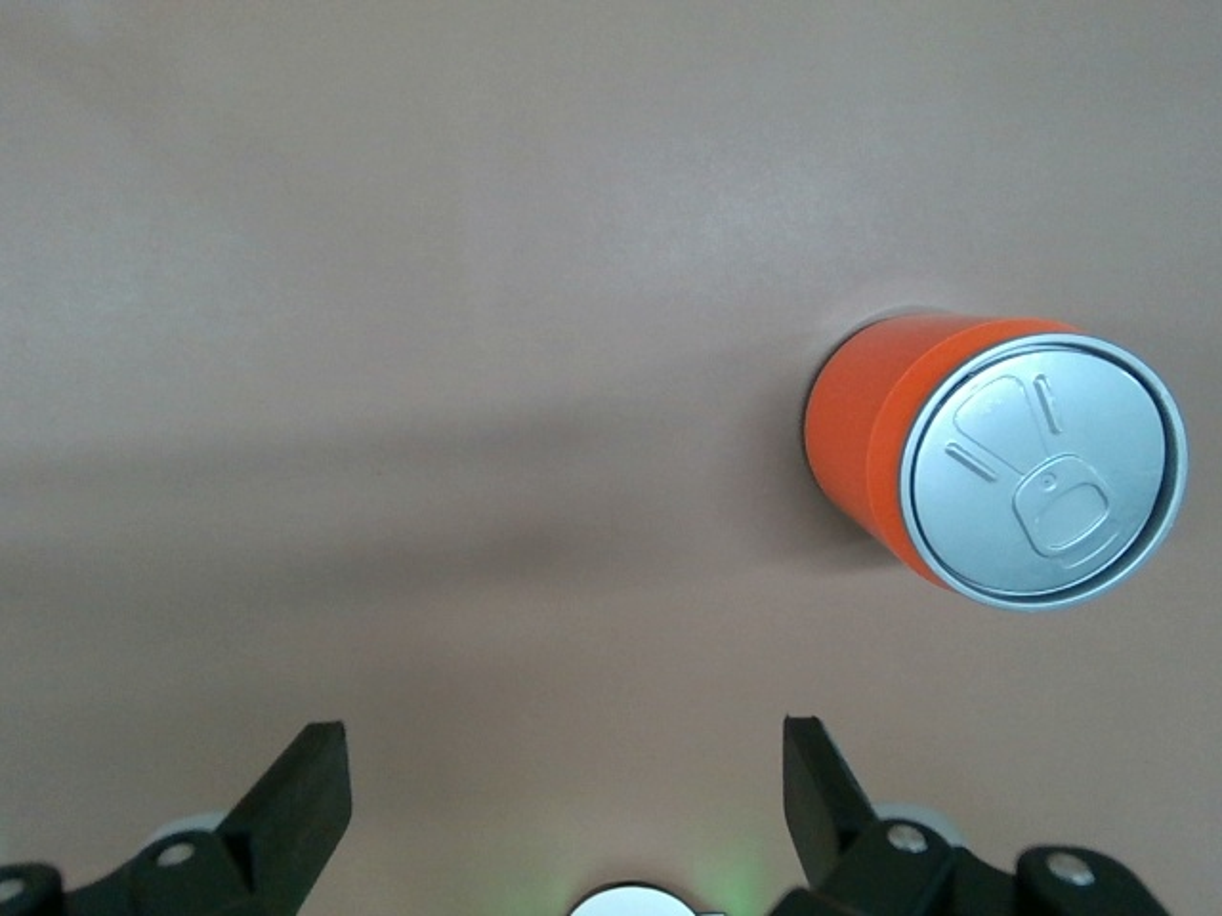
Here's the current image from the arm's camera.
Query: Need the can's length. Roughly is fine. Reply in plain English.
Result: About 10 in.
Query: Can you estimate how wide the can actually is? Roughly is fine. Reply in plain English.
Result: That'd be about 6 in.
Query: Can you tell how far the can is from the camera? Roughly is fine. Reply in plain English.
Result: Approximately 17 in.
